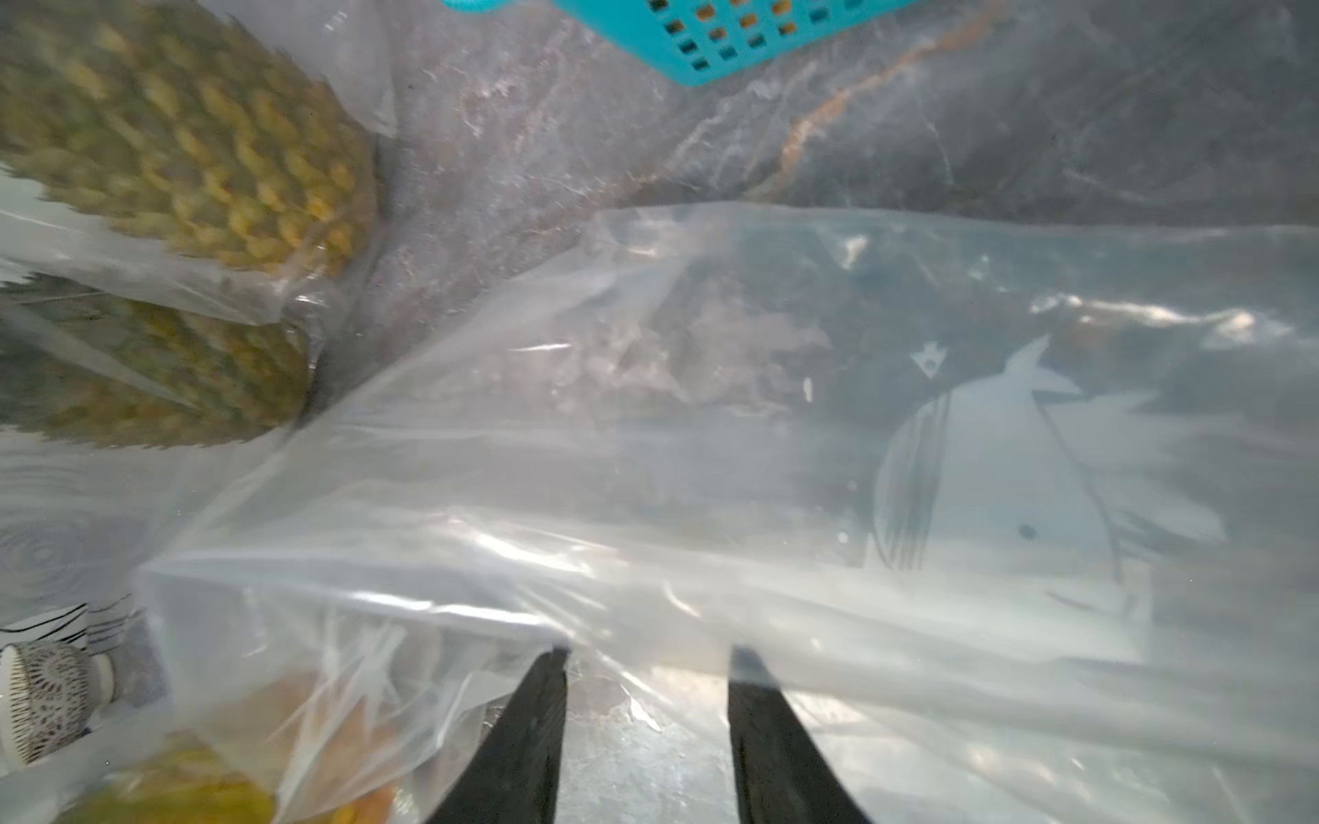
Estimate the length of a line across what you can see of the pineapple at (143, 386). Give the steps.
True size ≈ 7.3 cm
Edges: (131, 445), (160, 306)
Apparent size = sqrt((160 - 131)^2 + (445 - 306)^2) = 142 px
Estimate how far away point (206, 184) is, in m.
0.21
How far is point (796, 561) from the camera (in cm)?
17.6
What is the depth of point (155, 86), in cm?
19.0
